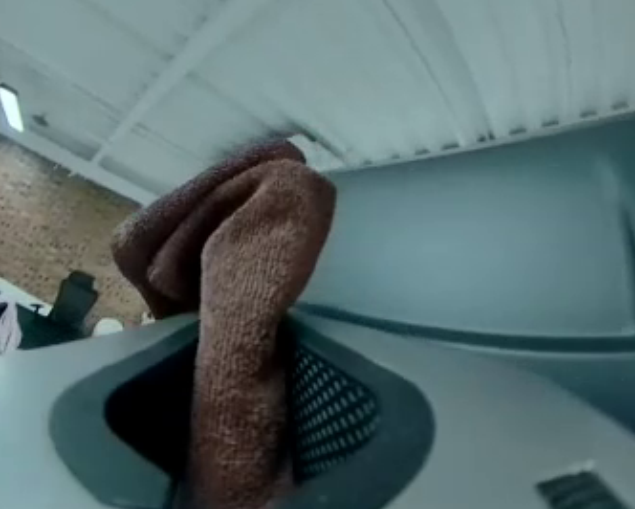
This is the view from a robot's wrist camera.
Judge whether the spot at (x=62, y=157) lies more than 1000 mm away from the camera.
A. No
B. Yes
B
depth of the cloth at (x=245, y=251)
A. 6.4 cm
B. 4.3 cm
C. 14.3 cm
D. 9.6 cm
D
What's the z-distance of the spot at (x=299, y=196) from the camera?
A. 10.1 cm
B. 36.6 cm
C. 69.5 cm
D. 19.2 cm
A
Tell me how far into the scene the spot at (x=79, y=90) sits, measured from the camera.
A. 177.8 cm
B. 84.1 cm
A
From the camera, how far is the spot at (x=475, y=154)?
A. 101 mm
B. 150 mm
B
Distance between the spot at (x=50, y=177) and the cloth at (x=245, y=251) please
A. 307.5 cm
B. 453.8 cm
B
